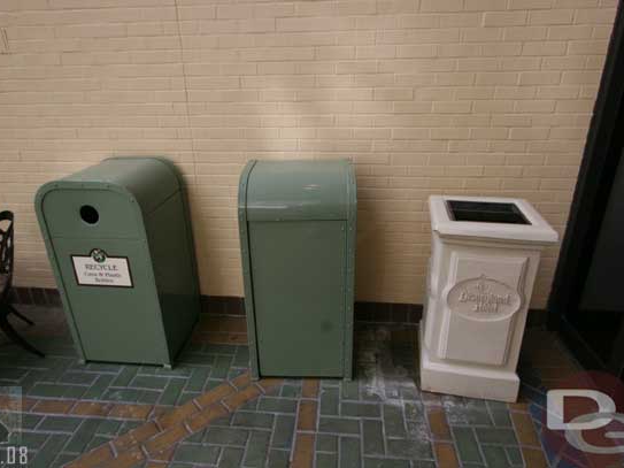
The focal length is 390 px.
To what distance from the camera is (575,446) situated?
86.9 inches

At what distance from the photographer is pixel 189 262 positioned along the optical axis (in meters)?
3.16

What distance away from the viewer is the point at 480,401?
2.52 m

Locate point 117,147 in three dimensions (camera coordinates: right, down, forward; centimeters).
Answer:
(-152, -67, 303)

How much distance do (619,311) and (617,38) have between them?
1.91 m

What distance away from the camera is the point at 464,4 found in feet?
8.21

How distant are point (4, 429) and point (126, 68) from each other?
2.47 metres

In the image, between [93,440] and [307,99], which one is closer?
[93,440]

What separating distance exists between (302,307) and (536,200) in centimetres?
189

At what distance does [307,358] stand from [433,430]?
2.87ft

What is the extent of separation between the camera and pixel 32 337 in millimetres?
3174

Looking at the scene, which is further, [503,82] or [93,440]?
[503,82]

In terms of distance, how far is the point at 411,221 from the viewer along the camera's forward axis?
3.05 meters

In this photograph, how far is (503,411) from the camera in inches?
96.3

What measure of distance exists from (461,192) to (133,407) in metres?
2.70

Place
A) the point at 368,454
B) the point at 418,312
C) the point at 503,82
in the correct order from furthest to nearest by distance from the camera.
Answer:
the point at 418,312
the point at 503,82
the point at 368,454

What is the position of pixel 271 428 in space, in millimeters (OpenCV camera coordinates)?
(-242, 1161, 2337)

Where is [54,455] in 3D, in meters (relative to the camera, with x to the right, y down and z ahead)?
(-1.43, 1.23, 2.14)

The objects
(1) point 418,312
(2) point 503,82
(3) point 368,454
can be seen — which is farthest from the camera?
(1) point 418,312

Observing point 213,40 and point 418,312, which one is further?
point 418,312

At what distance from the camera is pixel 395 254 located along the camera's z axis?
125 inches

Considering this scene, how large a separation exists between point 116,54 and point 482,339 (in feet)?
10.2

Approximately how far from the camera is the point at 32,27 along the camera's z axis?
2.75m
